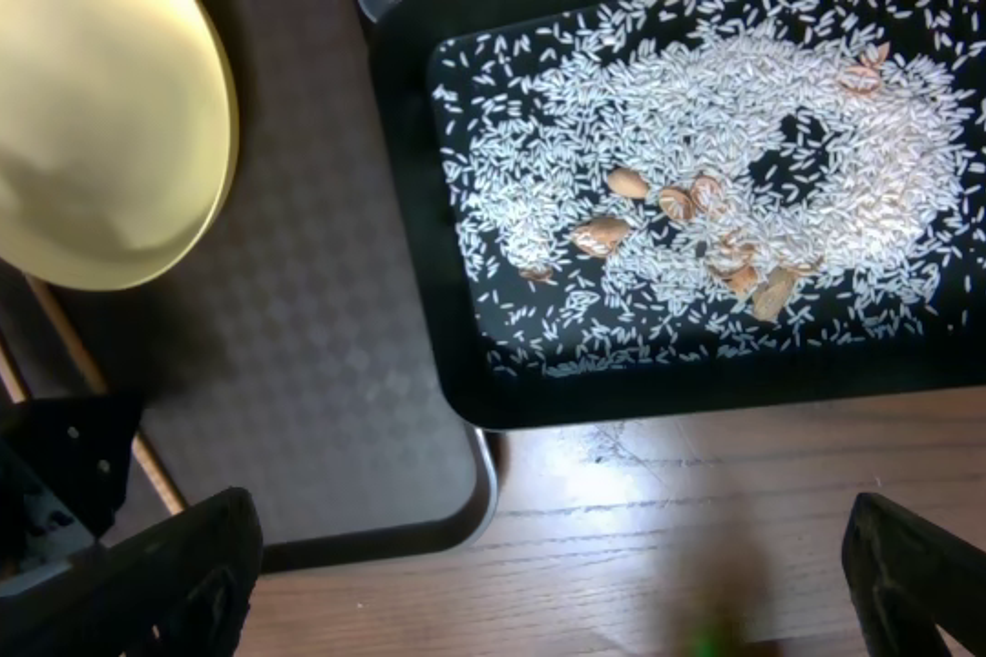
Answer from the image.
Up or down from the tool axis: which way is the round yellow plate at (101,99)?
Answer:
Up.
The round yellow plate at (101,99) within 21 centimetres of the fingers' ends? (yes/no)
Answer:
No.
